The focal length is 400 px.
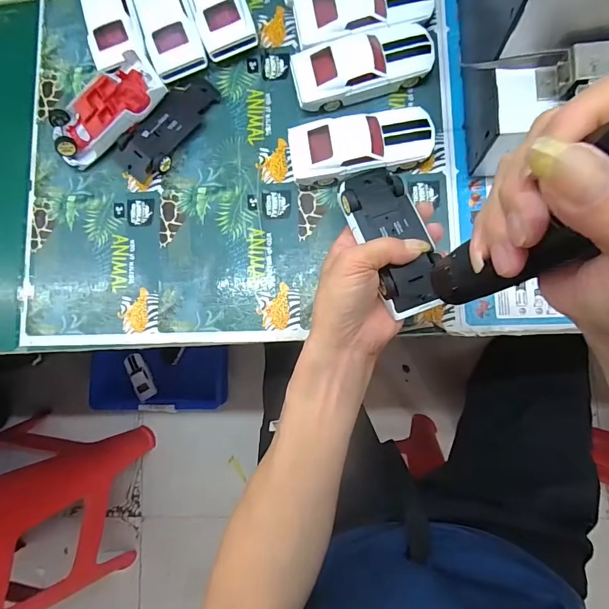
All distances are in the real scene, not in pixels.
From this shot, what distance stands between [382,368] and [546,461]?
0.61 meters

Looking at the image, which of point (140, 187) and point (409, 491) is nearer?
point (140, 187)

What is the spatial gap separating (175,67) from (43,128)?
162 millimetres

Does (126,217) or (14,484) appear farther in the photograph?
(14,484)

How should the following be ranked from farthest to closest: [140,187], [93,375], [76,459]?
[93,375]
[76,459]
[140,187]

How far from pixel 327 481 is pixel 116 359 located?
0.94 m

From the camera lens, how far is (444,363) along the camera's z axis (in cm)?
103.4

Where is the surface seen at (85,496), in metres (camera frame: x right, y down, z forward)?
(-0.486, 0.428, 0.890)

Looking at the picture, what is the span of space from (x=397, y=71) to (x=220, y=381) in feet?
2.91

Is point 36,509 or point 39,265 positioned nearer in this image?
point 39,265

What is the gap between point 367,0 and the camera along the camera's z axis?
367 mm

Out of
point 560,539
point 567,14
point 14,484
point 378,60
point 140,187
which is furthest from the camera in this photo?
point 14,484

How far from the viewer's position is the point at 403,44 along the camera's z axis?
371mm

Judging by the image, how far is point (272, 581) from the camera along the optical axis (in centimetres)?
30.9

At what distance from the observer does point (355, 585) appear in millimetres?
387

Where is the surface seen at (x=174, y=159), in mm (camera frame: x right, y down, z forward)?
(-132, -147, 406)

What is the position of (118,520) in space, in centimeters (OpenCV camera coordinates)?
(-52.1, 60.8, 112.4)

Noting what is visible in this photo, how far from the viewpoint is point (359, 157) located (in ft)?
1.16

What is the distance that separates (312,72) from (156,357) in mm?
961

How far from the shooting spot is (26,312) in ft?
1.34

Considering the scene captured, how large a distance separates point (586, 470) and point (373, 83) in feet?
1.59

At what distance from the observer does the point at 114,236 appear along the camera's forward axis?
406mm

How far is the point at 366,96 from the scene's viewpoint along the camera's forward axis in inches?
14.90
